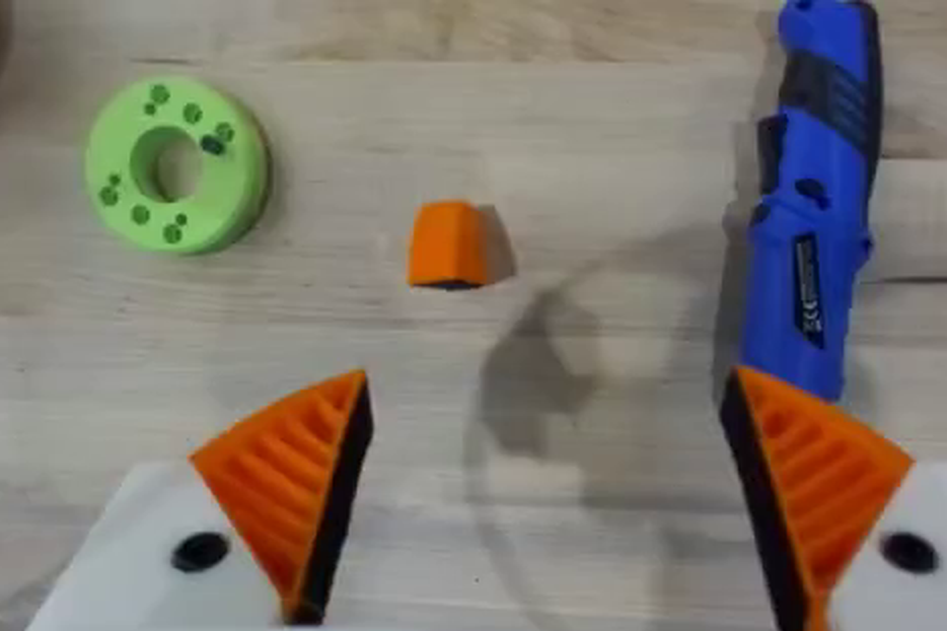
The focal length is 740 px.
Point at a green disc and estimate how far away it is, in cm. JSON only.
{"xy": [177, 165], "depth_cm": 38.4}
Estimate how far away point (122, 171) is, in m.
0.37
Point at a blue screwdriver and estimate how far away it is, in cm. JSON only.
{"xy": [822, 183], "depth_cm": 32.6}
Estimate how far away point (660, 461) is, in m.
0.38
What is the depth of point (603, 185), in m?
0.37
